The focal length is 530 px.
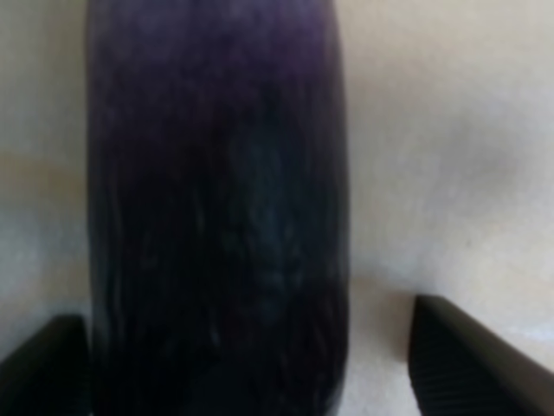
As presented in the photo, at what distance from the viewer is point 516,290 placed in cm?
15.4

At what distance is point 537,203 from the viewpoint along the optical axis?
15.0 cm

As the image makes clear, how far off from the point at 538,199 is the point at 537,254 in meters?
0.016

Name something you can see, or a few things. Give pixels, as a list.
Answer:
- eggplant [217, 209]

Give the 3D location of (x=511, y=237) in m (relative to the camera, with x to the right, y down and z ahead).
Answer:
(0.064, 0.005, 0.150)

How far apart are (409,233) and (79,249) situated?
8.8cm

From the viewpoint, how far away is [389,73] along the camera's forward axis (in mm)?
136

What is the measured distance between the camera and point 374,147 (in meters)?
0.138

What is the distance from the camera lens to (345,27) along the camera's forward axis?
131 mm

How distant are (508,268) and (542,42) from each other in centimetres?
6.1

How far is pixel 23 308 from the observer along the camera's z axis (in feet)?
0.462

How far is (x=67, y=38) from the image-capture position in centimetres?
12.4

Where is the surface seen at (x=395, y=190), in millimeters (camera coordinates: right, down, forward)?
(30, -8, 142)

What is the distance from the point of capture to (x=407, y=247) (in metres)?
0.147
